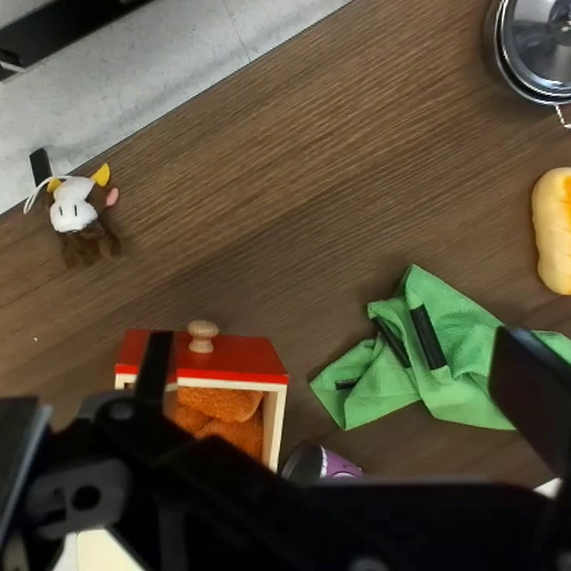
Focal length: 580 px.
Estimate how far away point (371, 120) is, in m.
0.448
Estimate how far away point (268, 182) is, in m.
0.456
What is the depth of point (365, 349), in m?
0.497
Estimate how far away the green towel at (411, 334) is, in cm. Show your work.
Actual span ≈ 12.1 cm
Endpoints: (411, 267), (411, 403)
Apparent span = 403 − 267 = 136 px
Depth = focal length × actual span ÷ apparent span = 580 × 12.1 ÷ 136 = 51.6 cm
